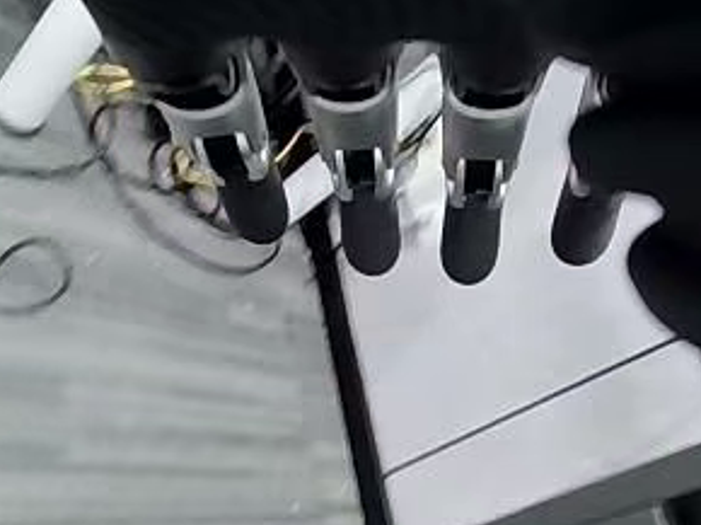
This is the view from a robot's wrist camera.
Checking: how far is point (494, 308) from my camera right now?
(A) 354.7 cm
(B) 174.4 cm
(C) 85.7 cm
C
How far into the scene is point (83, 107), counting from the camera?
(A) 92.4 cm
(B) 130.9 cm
A
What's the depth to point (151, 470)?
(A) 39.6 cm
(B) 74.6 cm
B
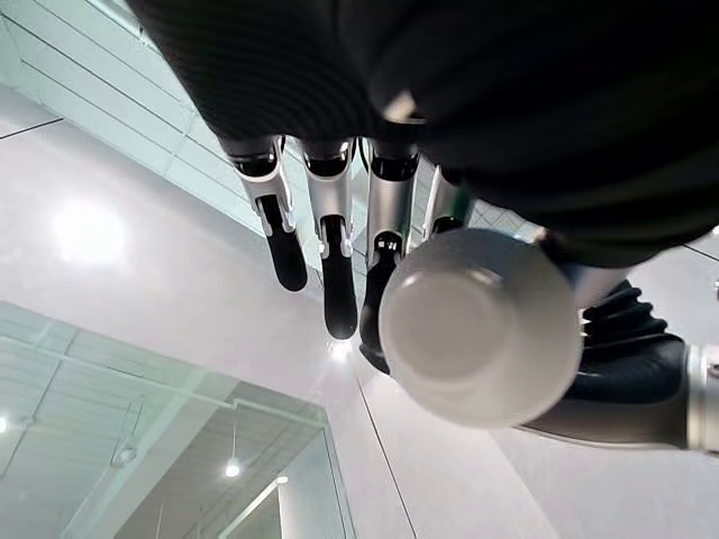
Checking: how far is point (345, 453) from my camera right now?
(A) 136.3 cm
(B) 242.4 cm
A
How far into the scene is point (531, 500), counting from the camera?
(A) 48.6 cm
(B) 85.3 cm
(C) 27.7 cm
B
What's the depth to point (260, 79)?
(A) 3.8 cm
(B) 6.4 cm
B
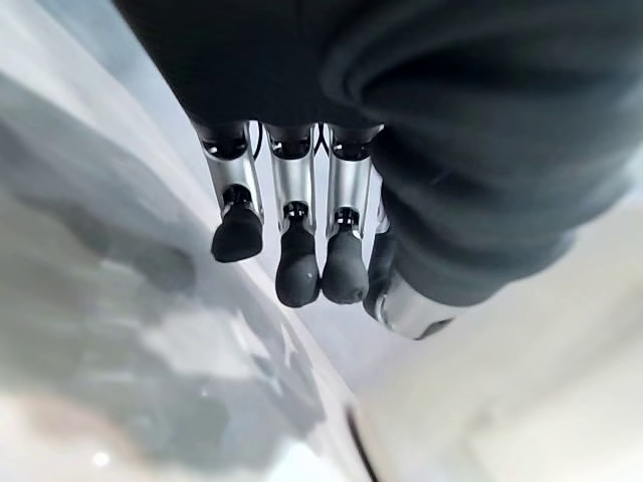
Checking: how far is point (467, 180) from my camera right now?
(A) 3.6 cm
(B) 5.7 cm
B
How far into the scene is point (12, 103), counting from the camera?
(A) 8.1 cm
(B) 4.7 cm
A
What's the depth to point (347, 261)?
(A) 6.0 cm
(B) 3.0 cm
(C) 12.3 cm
C
